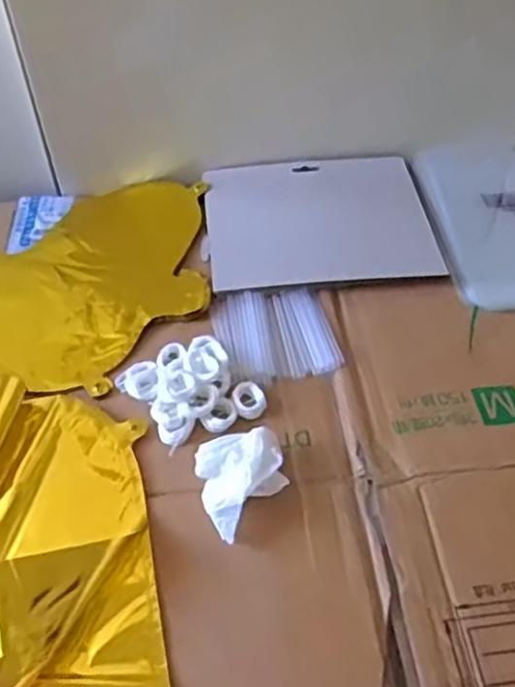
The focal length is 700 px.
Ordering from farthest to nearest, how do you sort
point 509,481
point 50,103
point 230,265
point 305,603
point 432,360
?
point 50,103 → point 230,265 → point 432,360 → point 509,481 → point 305,603

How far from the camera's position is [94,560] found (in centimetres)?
41.4

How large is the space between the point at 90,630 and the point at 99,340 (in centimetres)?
22.0

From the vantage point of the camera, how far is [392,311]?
569mm

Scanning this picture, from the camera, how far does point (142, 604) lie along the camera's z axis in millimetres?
415

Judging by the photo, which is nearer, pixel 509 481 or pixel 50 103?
pixel 509 481

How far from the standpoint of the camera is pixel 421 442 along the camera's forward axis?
1.600ft

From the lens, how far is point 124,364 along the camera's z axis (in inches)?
20.82

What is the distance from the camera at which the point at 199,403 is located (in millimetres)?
496

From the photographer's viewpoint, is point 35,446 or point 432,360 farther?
point 432,360

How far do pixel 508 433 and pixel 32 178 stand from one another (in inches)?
21.58

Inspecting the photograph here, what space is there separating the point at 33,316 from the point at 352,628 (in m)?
0.336

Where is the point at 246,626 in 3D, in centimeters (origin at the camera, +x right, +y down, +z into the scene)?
(-0.6, 16.3, 40.8)

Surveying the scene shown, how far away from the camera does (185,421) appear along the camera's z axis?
1.608ft

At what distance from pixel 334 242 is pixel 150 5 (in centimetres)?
29.7

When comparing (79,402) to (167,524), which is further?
(79,402)

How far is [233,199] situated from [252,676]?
40.8 centimetres

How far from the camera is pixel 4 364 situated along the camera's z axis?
1.738 ft

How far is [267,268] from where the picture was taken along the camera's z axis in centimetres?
59.0

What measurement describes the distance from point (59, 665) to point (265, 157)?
0.495 metres

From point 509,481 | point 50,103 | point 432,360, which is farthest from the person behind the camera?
point 50,103

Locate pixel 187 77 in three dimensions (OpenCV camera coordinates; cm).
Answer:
(-7.0, -26.5, 69.8)

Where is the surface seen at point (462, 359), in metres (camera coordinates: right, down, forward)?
(0.157, 0.012, 0.536)
